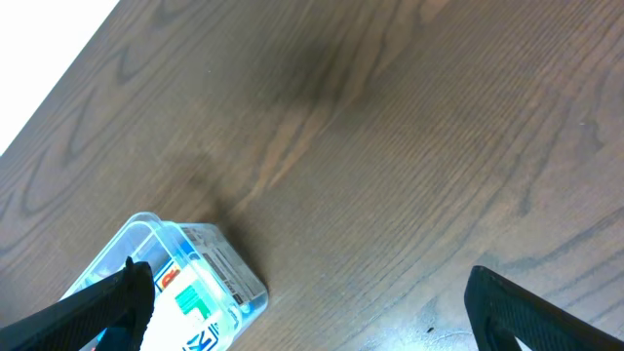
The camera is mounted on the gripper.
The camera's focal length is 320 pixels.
The distance from the camera to point (493, 92) is 10.8 inches.
Taking depth into account, point (237, 298) and point (184, 171) are 6.6 inches apart.
Ranking point (243, 319) and point (184, 171) by depth, the farther comes out as point (184, 171).
Point (116, 100) and point (493, 92) are 17.3 inches apart.
Along the depth axis, point (116, 100) lies beyond point (443, 243) by 5.5 inches.
In camera coordinates, point (436, 176) has a depth of 11.1 inches.
The distance separating point (243, 319) and point (436, 176) is roughly 8.3 inches.
Point (237, 298) sits 11.0 inches from the camera.
